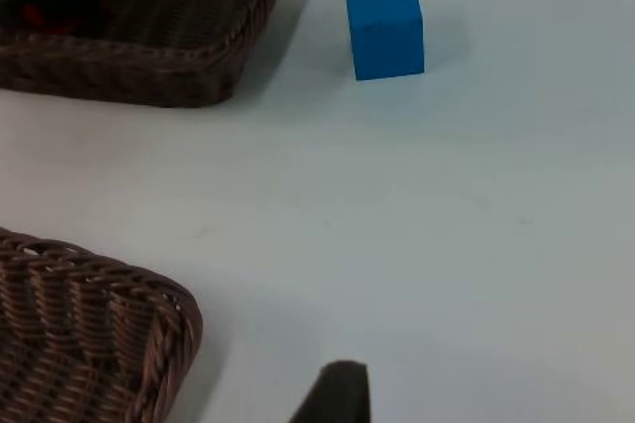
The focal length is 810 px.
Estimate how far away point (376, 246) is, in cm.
48.4
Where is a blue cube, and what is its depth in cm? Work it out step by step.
Pixel: (384, 12)
Edges: (351, 32), (422, 24)
Span in pixels = sqrt((422 - 351)^2 + (32 - 24)^2) = 71 px
True span: about 4.9 cm
Depth = focal length * true span / span in pixels = 810 * 4.9 / 71 = 55.9 cm
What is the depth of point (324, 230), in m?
0.494
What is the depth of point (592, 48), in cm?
59.2
